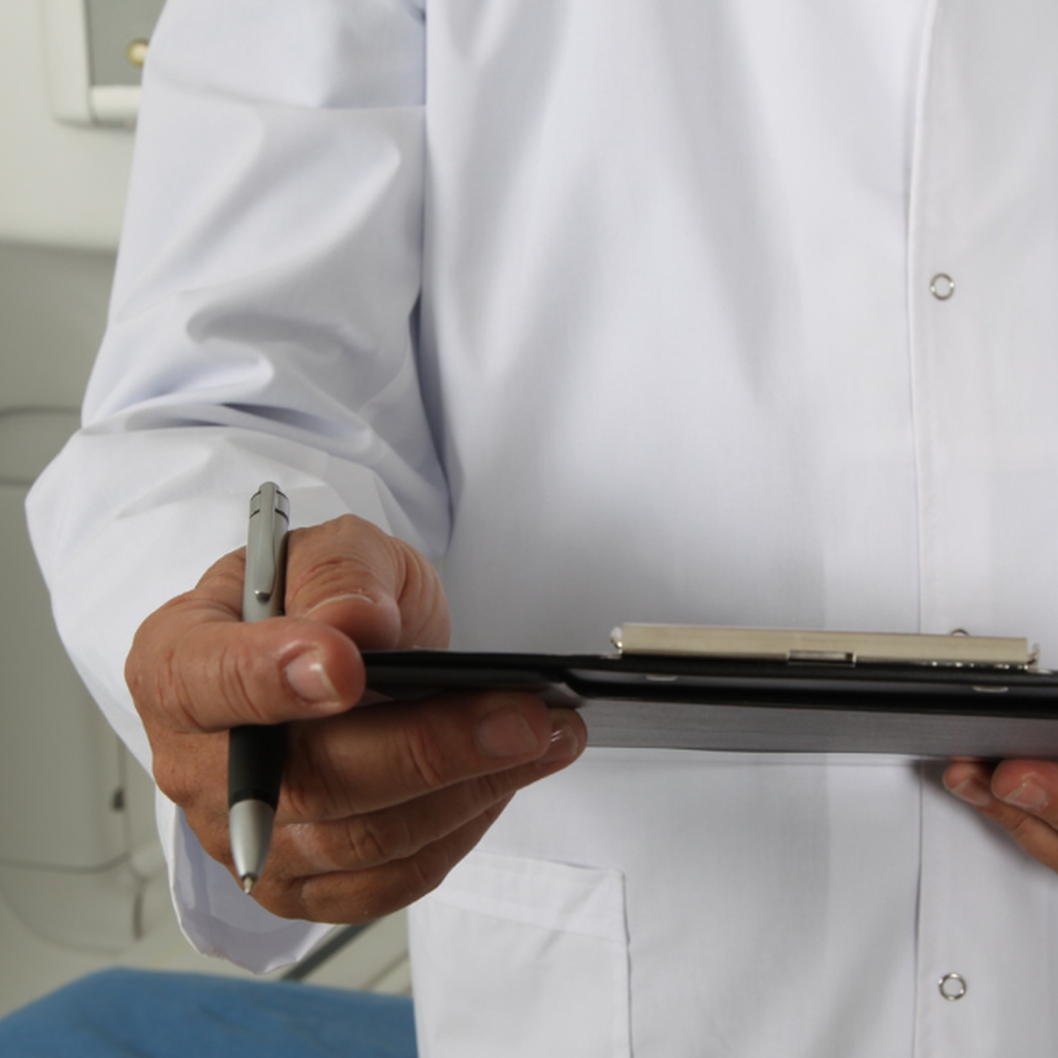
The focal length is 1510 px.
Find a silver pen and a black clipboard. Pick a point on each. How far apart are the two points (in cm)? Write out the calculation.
Silver pen: pixel (260, 742), depth ≈ 46.2 cm
Black clipboard: pixel (915, 708), depth ≈ 47.3 cm
Difference across the image ≈ 20.3 cm
Depth difference = 47.3 − 46.2 = 1.1 cm
Distance = √(difference across the image² + depth difference²) = √(20.3² + 1.1²) = 20.3 cm
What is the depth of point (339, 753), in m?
0.49
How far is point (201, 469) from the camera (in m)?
0.63
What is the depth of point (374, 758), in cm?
48.6
